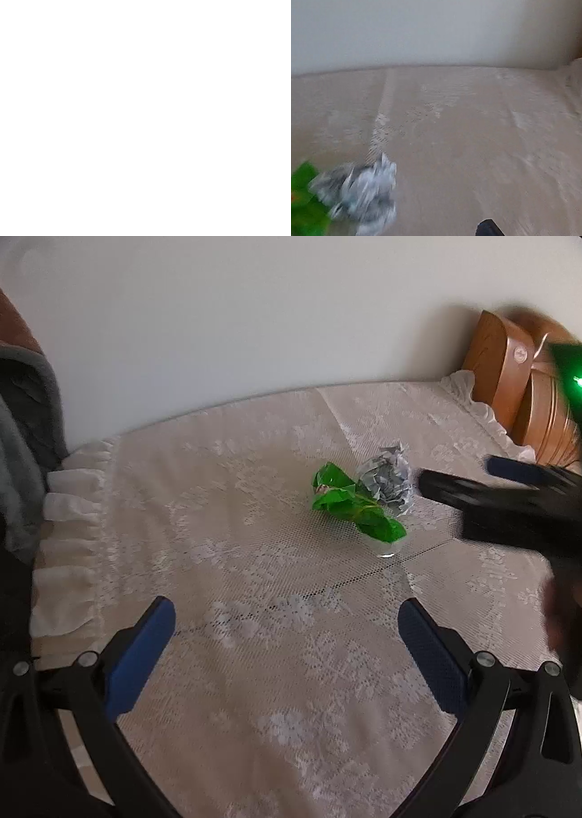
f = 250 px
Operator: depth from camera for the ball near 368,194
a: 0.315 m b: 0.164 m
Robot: b
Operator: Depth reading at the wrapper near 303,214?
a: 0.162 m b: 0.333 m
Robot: a
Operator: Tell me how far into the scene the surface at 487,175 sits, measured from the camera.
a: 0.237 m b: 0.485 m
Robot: a
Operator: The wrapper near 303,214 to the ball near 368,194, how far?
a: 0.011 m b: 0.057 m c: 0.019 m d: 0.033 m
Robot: b
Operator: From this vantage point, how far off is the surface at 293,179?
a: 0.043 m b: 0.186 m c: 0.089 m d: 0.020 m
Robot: b
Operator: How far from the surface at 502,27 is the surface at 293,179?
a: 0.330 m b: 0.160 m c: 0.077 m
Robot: a
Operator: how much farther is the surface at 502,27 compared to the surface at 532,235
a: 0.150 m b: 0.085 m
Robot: a
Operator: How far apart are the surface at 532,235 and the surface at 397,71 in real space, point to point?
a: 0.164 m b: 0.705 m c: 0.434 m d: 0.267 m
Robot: d
